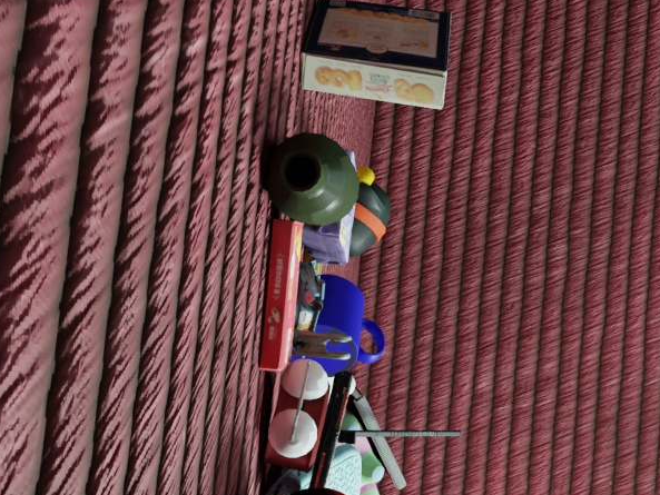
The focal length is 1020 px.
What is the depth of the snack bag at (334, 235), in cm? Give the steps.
Endpoints: (346, 150), (331, 264)
Actual size ≈ 12.5 cm
Size in pixels = √((346 - 331)² + (264 - 150)²) = 115 px
Distance from the camera = focal length × actual size / size in pixels = 1020 × 12.5 / 115 = 110.9 cm
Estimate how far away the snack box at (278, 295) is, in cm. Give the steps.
Endpoints: (289, 220), (273, 372)
Actual size ≈ 13.8 cm
Size in pixels = √((289 - 273)² + (372 - 220)²) = 153 px
Distance from the camera = focal length × actual size / size in pixels = 1020 × 13.8 / 153 = 92.0 cm
